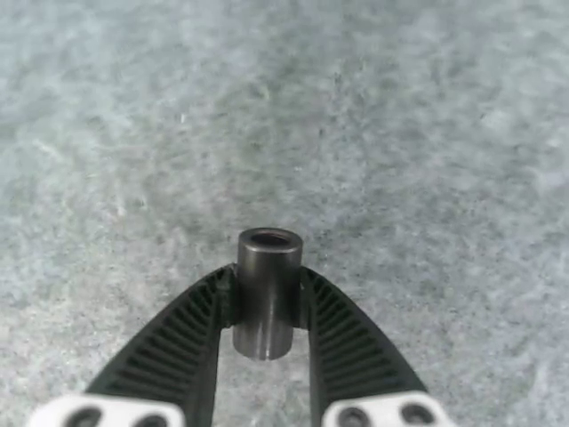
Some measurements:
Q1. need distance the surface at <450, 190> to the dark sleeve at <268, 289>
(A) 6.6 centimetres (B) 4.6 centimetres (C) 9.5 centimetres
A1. A

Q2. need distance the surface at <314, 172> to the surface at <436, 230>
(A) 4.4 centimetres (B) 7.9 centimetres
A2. A

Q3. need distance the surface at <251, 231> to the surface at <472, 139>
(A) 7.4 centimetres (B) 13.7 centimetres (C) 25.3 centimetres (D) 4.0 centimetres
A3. A

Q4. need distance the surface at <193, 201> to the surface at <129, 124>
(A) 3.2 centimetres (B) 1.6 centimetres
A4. A

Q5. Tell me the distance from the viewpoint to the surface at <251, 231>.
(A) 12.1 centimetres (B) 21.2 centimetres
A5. A

